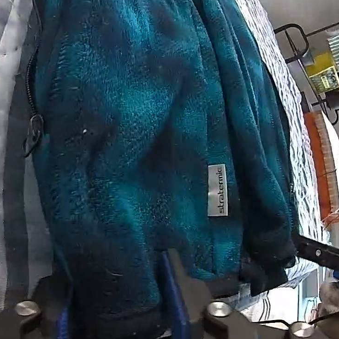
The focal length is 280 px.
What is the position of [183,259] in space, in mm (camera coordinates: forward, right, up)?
(136, 8, -44)

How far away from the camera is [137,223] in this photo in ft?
0.38

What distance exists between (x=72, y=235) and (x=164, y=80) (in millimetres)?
101

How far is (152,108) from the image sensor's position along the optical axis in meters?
0.14

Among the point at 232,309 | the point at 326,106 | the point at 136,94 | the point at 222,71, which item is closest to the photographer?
the point at 232,309

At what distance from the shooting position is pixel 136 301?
0.325ft

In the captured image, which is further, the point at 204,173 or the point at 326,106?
the point at 326,106

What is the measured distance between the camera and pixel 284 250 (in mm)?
193

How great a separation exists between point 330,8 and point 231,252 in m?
2.68

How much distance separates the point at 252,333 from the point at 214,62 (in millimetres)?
184

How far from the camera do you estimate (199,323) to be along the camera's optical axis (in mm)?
75

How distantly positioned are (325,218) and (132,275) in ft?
6.05

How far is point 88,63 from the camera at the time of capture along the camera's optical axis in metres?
0.11

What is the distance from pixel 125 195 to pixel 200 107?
0.09m

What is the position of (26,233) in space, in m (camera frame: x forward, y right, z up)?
(0.101, -0.057, -0.026)

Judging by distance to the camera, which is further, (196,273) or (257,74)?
(257,74)

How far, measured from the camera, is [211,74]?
195 millimetres

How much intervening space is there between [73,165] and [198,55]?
13.4 cm

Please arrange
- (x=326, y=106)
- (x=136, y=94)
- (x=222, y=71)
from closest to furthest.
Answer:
(x=136, y=94), (x=222, y=71), (x=326, y=106)

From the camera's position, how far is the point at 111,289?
9.6 cm

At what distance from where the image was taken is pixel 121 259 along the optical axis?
10.1 centimetres

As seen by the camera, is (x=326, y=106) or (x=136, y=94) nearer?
(x=136, y=94)

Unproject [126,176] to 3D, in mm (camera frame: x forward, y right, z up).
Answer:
(119, -18, -3)
